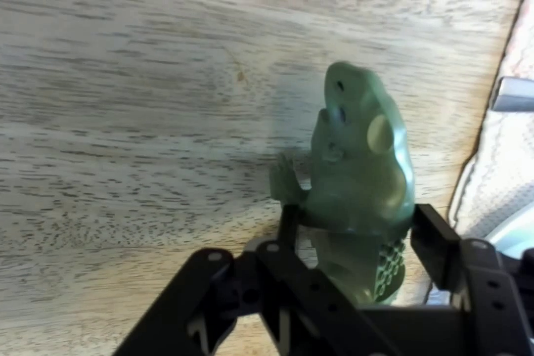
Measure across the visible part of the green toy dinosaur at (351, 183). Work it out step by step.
Real size ~ 6.5 cm
Edge pixels: (269, 183), (414, 183)
Apparent size = 414 - 269 = 145 px
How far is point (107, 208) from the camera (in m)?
0.178
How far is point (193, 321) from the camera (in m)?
0.089
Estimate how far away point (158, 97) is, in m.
0.161
